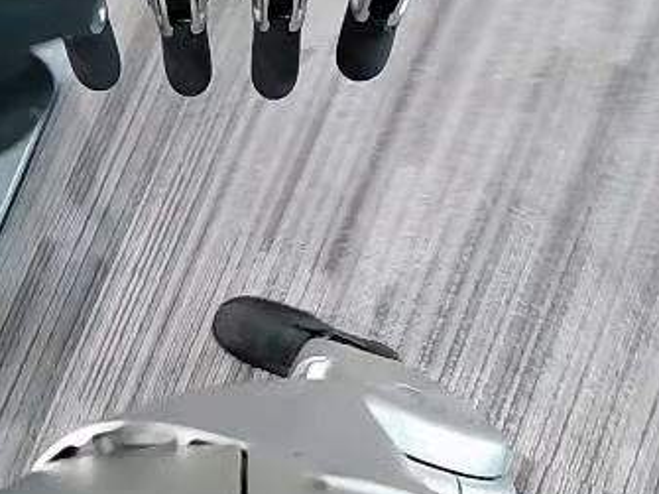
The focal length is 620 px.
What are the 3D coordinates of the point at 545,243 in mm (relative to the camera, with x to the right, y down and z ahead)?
(189, -4, 597)

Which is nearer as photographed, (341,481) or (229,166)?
(341,481)

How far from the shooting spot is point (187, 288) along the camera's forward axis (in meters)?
0.587

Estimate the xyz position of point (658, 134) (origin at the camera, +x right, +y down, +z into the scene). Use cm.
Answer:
(28.5, -10.0, 60.7)

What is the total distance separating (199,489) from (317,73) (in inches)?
22.16

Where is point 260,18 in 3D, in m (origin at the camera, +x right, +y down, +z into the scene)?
(-0.019, -0.063, 0.169)

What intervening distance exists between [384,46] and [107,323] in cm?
48.4

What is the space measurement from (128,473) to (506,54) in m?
0.598

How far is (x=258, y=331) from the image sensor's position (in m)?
0.554

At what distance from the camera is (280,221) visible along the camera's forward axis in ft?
1.962

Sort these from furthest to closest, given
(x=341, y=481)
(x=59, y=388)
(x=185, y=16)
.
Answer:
(x=59, y=388)
(x=185, y=16)
(x=341, y=481)

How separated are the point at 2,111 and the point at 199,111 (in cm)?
57.8

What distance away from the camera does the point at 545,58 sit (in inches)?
24.28

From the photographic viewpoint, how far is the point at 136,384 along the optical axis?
57.2cm

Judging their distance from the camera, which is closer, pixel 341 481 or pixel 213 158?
pixel 341 481

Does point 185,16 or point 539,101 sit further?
point 539,101

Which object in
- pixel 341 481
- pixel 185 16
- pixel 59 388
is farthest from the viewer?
pixel 59 388

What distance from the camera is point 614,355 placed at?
0.582m

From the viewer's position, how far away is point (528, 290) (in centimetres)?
59.2

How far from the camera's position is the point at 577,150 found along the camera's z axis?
0.607 m

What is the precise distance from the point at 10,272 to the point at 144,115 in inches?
8.32

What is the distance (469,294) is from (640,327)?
13.9 cm

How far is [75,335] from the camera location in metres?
0.576
